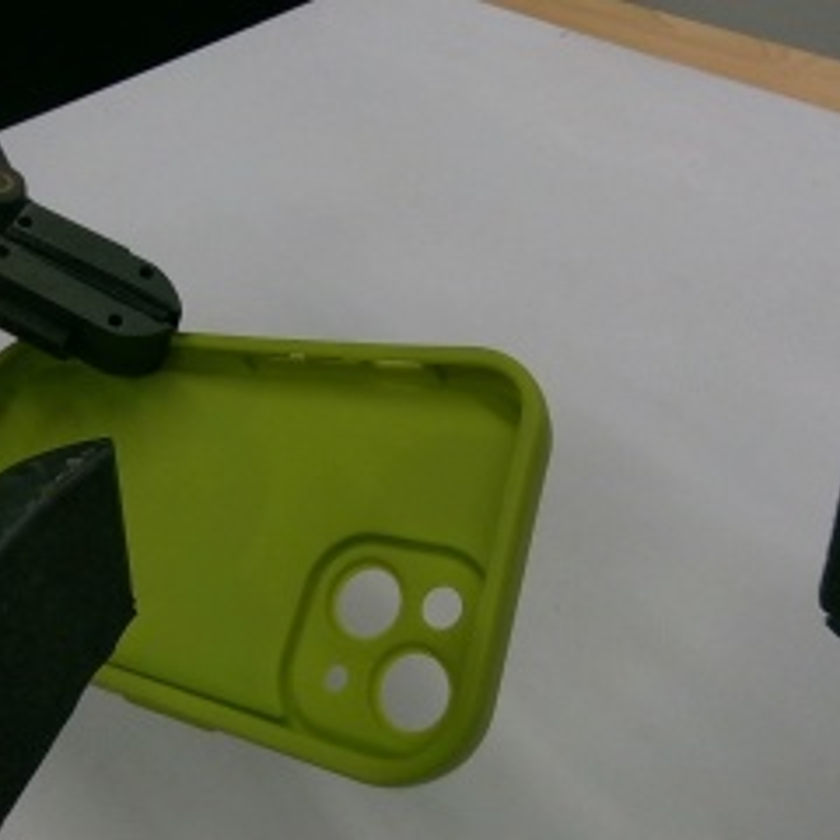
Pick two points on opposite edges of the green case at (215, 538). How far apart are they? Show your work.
Actual size ~ 7.5 cm
Opposite edges: (159, 708), (282, 340)
Size in the image = sqrt((282 - 159)**2 + (708 - 340)**2) = 388 px
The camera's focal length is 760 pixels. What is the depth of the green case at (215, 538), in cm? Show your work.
Distance from the camera = focal length * actual size / size in the image = 760 * 7.5 / 388 = 14.7 cm
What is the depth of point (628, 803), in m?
0.188
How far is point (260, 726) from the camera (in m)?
0.128
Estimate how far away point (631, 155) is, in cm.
38.4
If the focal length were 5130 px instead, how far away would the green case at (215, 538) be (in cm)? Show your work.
Distance from the camera = focal length * actual size / size in the image = 5130 * 7.5 / 388 = 99.2 cm
